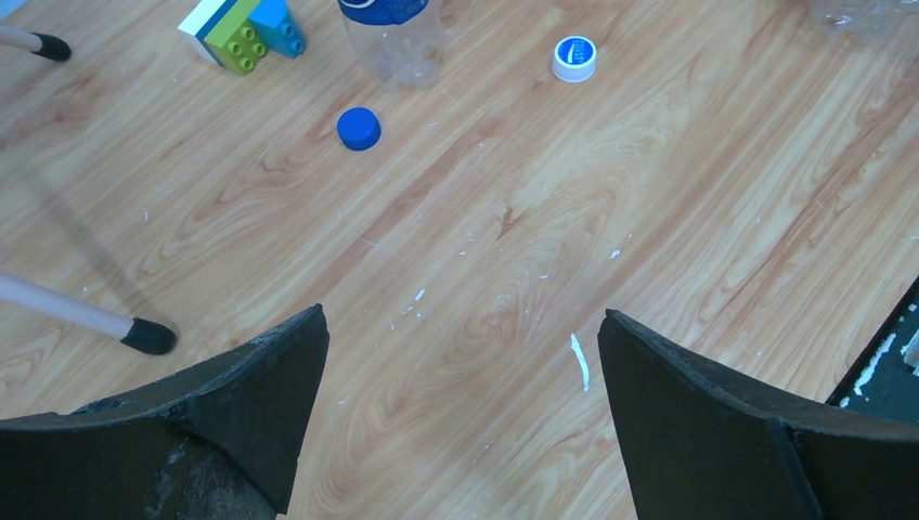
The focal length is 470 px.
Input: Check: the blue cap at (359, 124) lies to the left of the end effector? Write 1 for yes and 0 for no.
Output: 1
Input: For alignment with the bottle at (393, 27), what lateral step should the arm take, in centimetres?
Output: Should be 4.6 centimetres to the left.
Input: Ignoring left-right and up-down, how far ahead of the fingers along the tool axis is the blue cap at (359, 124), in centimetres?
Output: About 20.7 centimetres, forward only.
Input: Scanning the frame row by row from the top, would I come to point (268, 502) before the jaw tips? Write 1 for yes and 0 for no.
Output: 0.
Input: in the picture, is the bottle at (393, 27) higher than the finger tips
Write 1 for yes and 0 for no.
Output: 1.
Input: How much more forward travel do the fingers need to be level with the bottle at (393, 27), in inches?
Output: Roughly 8.7 inches ahead of the tips.
